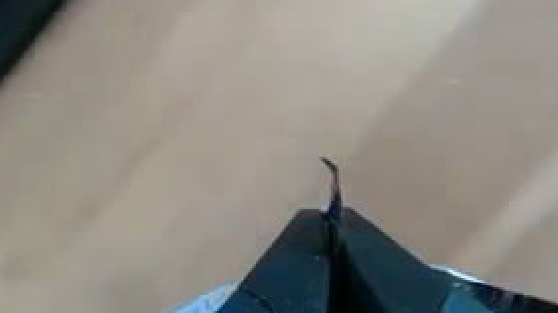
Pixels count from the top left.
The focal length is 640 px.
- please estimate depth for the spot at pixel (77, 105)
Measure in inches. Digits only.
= 8.0
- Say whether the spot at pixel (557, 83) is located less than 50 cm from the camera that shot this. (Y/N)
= Y
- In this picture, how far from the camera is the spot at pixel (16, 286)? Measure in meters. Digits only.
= 0.211
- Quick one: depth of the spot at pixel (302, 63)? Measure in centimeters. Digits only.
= 19.8
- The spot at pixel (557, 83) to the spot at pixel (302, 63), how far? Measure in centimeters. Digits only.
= 7.7
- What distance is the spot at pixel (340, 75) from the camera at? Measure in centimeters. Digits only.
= 19.8
